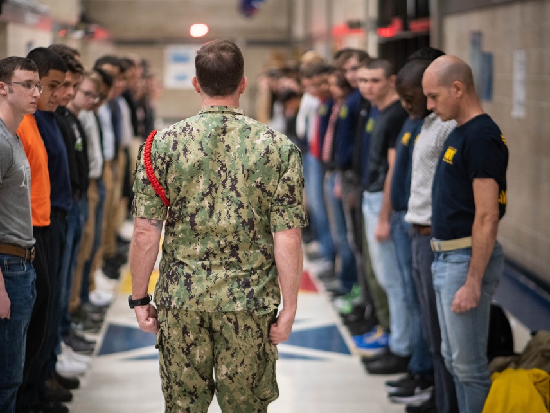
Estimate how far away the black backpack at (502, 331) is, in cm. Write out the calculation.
Edge pixels: (495, 302), (501, 356)
Real size ≈ 28.2 cm
Size in the image = sqrt((501 - 495)^2 + (356 - 302)^2) = 54 px
Focal length ≈ 1560 px
Depth = focal length * real size / size in the image = 1560 * 28.2 / 54 = 814.7 cm
